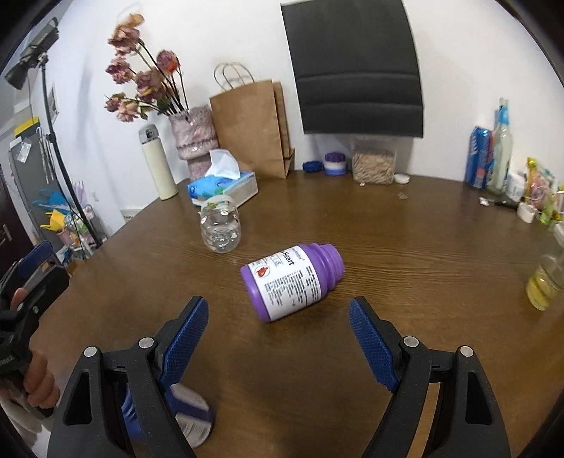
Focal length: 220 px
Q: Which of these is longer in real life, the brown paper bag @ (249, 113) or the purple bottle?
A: brown paper bag
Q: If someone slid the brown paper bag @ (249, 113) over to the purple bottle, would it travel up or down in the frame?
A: down
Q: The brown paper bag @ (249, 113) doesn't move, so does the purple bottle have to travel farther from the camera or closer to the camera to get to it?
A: farther
